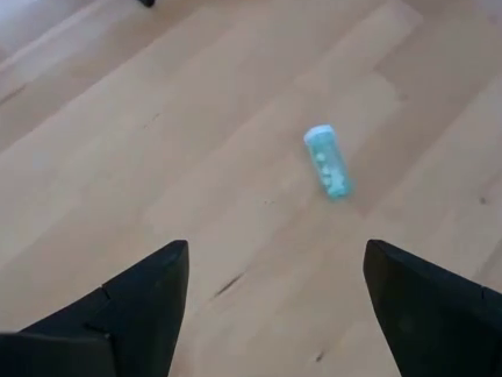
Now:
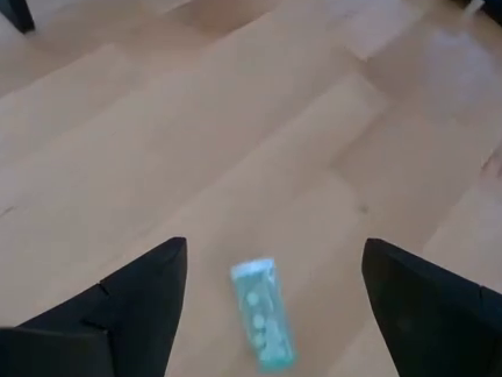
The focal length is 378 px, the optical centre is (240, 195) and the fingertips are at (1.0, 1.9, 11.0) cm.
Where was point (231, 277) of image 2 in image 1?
[304, 142]
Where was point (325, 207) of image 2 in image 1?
[370, 98]
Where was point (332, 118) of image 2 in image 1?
[374, 35]
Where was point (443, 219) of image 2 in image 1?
[472, 100]
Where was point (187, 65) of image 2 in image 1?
[259, 13]
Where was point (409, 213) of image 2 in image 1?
[441, 98]
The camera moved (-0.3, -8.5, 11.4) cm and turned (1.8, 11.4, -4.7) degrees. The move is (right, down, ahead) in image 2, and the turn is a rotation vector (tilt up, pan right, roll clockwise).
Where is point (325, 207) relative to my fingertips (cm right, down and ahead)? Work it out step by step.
Match in image 1: (370, 98)
Lens distortion: small
Without the rotation = (370, 98) rotated by (-1.8, -11.4, 4.7) degrees = (296, 122)
Parallax in y = 122 - 207 = -85 px
Pixels from centre = 122 - 195 = -73 px
Depth = (focal length * move down - pixels from centre * move ahead) / parallax = (378 * (-8.5) - (-73) * 11.4) / (-85) = (-3213 - (-832.2)) / (-85) = -2380.8 / (-85) = 28.0 cm
Right of the camera = (x - centre x) * depth / focal length = (325 - 240) * 28.0 / 378 = 6.3 cm
Down from the camera = (y - centre y) * depth / focal length = (207 - 195) * 28.0 / 378 = 0.9 cm
Offset = (right, down, depth) - fingertips = (6.3, 0.9, 28.0) - (1.0, 1.9, 11.0) = (5.3, -1.0, 17.0) cm
If I closed now, would that point be between the fingertips? no
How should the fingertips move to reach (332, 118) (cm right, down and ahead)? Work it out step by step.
Match in image 1: (374, 35)
Lens distortion: small
Without the rotation = (374, 35) rotated by (-1.8, -11.4, 4.7) degrees = (304, 64)
Parallax in y = 64 - 118 = -54 px
Pixels from centre = 64 - 195 = -131 px
Depth = (focal length * move down - pixels from centre * move ahead) / parallax = (378 * (-8.5) - (-131) * 11.4) / (-54) = (-3213 - (-1493.4)) / (-54) = -1719.6 / (-54) = 31.8 cm
Right of the camera = (x - centre x) * depth / focal length = (332 - 240) * 31.8 / 378 = 7.7 cm
Down from the camera = (y - centre y) * depth / focal length = (118 - 195) * 31.8 / 378 = -6.5 cm
Offset = (right, down, depth) - fingertips = (7.7, -6.5, 31.8) - (1.0, 1.9, 11.0) = (6.7, -8.4, 20.8) cm
If I closed now, would that point be between the fingertips? no
